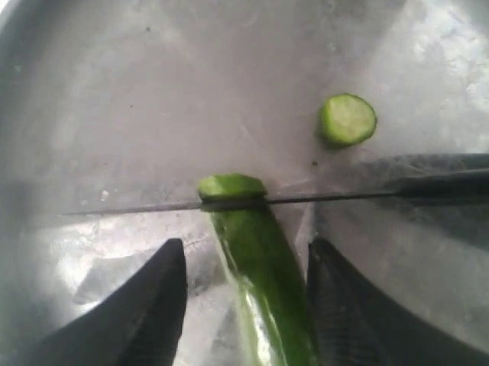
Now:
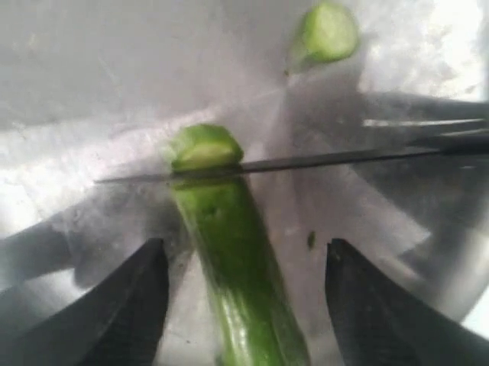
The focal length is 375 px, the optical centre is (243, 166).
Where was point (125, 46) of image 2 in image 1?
[145, 173]
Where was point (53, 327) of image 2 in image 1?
on the gripper
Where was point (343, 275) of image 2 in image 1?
on the gripper
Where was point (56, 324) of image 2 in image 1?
on the gripper
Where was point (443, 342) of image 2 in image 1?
on the gripper
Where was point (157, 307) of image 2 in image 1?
on the gripper
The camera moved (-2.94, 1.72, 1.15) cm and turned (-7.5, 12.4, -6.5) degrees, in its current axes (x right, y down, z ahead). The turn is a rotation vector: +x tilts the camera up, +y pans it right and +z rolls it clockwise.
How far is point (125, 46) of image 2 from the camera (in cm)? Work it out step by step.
In image 1: (145, 173)
Lens distortion: small
Corrected for the turn = (145, 173) rotated by (7.5, -12.4, 6.5) degrees = (53, 105)
Shift in x = 53 − 125 = -72 px
Pixels from centre = 53 − 243 = -190 px
Depth = (focal length × move right − pixels from centre × move ahead) / shift = (375 × (-2.94) − (-190) × 1.15) / (-72) = (-1102.5 − (-218.5)) / (-72) = -884 / (-72) = 12.3 cm
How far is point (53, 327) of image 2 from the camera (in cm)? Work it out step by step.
In image 1: it moves with the camera, so can't triangulate
Depth ≈ 7.0 cm
